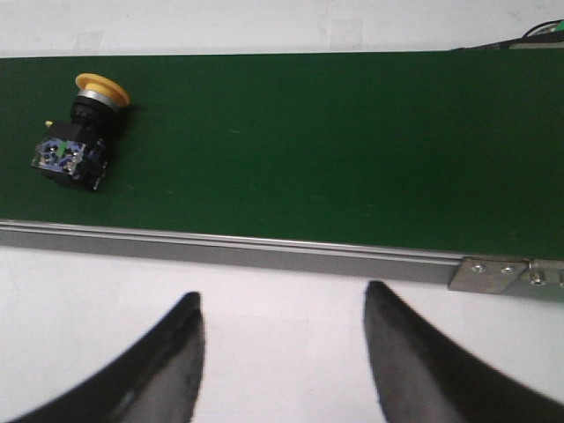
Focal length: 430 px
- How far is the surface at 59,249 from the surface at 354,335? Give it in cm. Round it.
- Around 26 cm
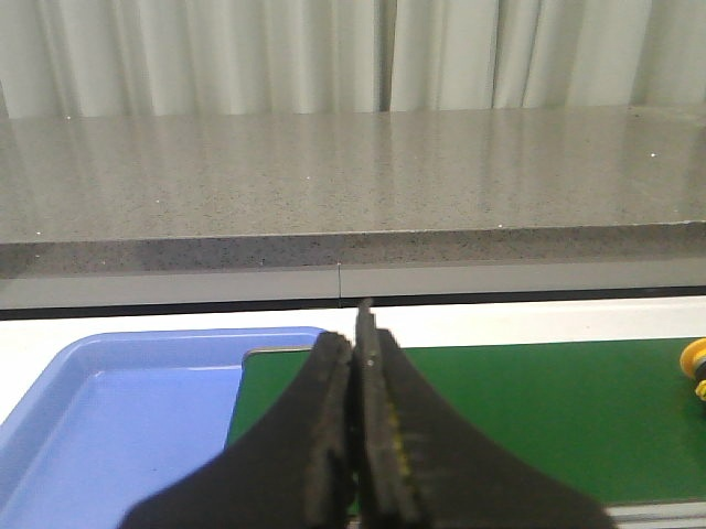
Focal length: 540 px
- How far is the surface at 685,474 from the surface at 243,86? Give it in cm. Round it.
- Around 103 cm
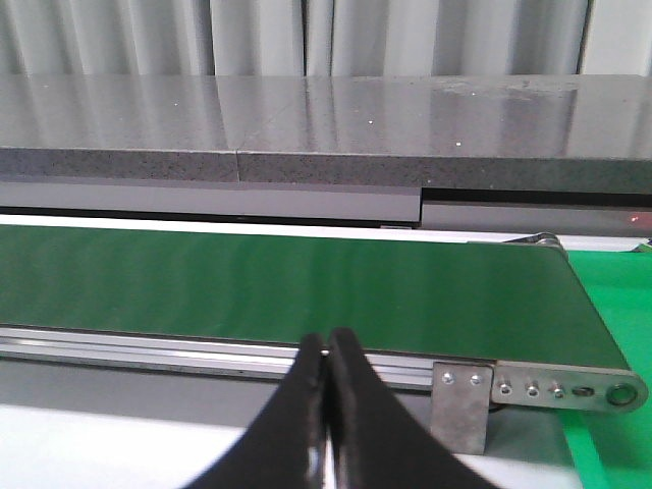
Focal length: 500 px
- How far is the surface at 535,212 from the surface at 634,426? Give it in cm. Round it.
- Around 30 cm
